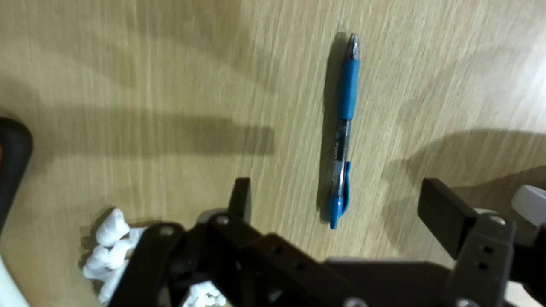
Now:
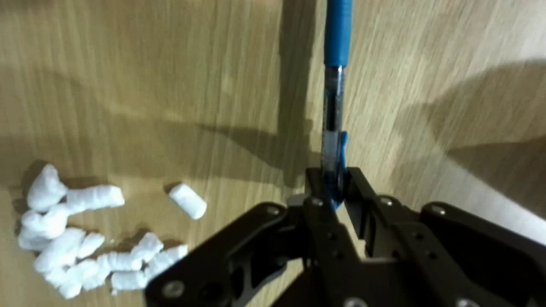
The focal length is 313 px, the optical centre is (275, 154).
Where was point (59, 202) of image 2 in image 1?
[122, 238]
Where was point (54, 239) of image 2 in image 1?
[115, 269]
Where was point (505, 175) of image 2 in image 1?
hidden
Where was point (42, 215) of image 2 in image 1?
[109, 249]
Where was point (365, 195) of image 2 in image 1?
on the gripper
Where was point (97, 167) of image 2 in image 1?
[154, 209]
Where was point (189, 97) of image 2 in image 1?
[230, 157]
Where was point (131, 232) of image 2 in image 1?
hidden
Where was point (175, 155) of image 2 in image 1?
[217, 199]
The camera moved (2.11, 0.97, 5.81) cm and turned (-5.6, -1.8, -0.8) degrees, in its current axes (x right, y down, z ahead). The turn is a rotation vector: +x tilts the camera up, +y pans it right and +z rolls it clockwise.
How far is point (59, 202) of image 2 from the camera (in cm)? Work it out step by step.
Match in image 1: (122, 238)
Lens distortion: small
With the camera's turn undone = (122, 238) rotated by (5.6, 1.8, 0.8) degrees = (136, 203)
Disparity in x = 136 - 59 = 77 px
Pixels from centre = 136 - 275 = -139 px
Depth = (focal length * move right - pixels from centre * move ahead) / disparity = (313 * 2.11 - (-139) * 5.81) / 77 = (660.43 - (-807.59)) / 77 = 1468.02 / 77 = 19.1 cm
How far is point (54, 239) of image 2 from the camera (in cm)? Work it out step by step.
Match in image 1: (115, 269)
Lens distortion: small
With the camera's turn undone = (115, 269) rotated by (5.6, 1.8, 0.8) degrees = (130, 232)
Disparity in x = 130 - 54 = 76 px
Pixels from centre = 130 - 275 = -145 px
Depth = (focal length * move right - pixels from centre * move ahead) / disparity = (313 * 2.11 - (-145) * 5.81) / 76 = (660.43 - (-842.45)) / 76 = 1502.88 / 76 = 19.8 cm
